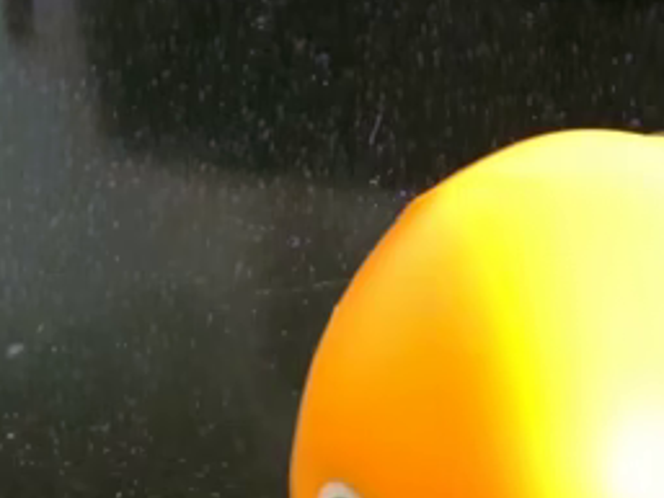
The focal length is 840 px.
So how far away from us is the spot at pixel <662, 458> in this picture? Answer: 6.5 centimeters.
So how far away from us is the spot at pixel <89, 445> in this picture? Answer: 22.8 centimeters.
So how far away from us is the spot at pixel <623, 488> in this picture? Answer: 6.5 centimeters.
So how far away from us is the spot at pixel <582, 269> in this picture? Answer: 7.4 centimeters.
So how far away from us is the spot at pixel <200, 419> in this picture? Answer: 22.5 centimeters.
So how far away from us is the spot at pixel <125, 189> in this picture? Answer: 27.5 centimeters.
